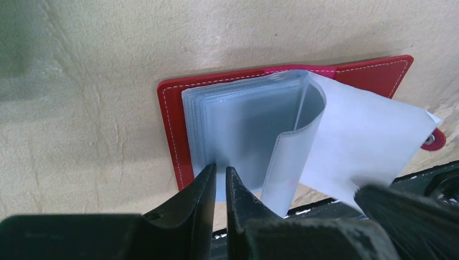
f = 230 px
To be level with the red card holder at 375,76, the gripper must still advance 5 centimeters.
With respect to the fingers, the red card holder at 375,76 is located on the right.
